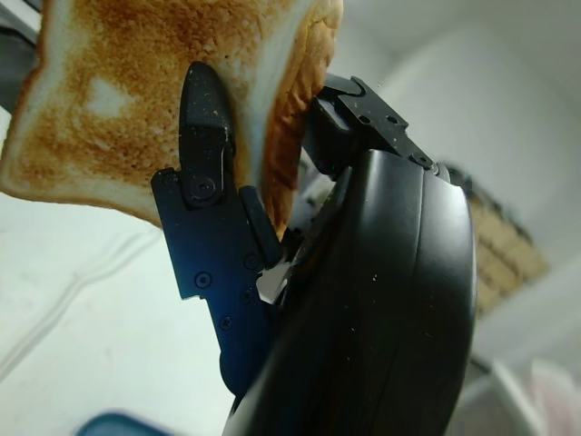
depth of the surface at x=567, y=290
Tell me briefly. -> Approximately 2.48 m.
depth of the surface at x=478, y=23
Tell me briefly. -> Approximately 2.54 m.
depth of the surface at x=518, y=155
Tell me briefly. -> Approximately 2.70 m.
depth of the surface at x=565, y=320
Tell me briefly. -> Approximately 2.46 m.
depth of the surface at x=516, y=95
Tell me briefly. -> Approximately 2.62 m.
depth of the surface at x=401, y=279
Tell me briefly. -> Approximately 0.06 m.
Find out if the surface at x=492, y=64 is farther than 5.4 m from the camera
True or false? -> false
